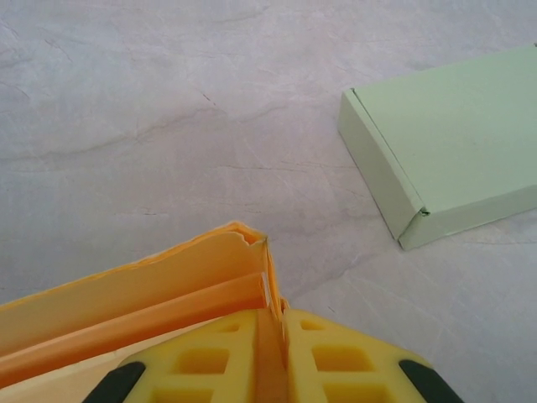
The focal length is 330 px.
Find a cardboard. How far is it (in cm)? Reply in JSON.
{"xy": [440, 140], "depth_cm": 19.9}
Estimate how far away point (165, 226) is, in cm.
22.6
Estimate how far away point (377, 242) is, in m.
0.213
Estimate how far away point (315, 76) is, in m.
0.289
